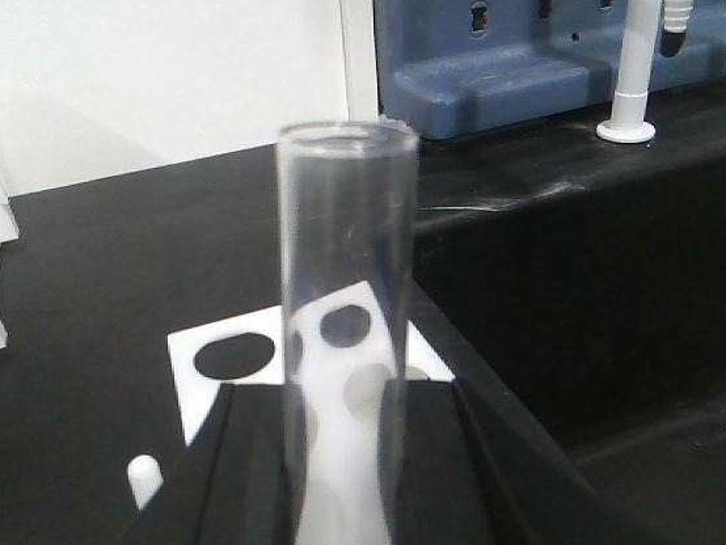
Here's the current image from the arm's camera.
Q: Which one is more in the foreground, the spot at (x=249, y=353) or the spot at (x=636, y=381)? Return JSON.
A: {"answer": "spot at (x=249, y=353)"}
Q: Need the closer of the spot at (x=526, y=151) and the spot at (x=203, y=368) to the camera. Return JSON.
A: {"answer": "spot at (x=203, y=368)"}
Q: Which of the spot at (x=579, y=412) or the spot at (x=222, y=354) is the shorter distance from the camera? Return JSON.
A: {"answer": "spot at (x=222, y=354)"}
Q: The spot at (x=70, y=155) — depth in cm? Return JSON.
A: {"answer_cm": 54.1}
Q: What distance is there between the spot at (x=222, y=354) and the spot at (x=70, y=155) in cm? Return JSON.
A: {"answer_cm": 30.1}
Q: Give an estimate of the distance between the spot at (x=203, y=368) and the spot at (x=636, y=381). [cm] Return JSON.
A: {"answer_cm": 42.3}
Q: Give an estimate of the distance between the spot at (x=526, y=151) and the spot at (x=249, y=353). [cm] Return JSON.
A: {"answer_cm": 30.5}
